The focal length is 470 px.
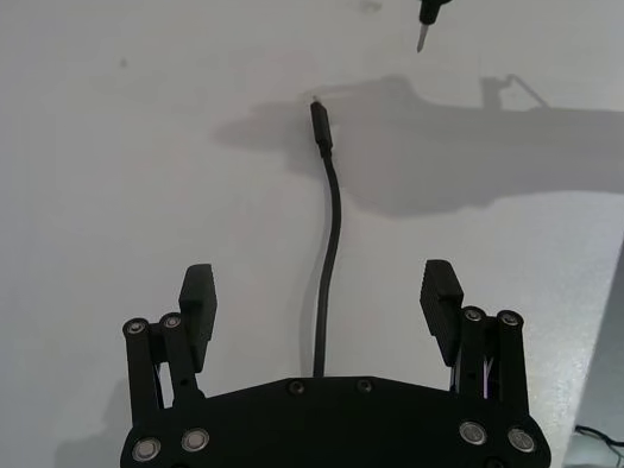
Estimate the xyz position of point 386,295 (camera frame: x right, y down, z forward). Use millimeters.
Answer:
(36, 30, 229)

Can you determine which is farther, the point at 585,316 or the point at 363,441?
the point at 585,316

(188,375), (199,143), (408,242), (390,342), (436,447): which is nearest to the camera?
(436,447)

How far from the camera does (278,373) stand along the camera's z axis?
0.686 ft

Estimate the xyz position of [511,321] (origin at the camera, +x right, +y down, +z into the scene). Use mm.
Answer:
(61, 27, 144)

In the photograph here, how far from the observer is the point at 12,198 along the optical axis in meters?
0.268

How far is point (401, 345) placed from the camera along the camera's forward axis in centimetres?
21.5

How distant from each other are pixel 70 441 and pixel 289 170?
174 millimetres

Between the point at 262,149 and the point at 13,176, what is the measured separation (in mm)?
150

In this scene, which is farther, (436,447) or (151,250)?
(151,250)

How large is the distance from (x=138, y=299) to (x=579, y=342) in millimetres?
211

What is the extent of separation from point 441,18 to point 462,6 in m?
0.023

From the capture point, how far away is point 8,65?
335 mm

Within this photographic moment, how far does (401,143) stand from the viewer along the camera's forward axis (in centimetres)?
28.3

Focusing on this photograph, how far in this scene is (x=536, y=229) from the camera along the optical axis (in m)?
0.248

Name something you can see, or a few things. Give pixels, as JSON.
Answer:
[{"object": "cable", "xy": [335, 229]}]

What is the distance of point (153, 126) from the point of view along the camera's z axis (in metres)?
0.297

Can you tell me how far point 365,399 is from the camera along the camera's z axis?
0.107 meters
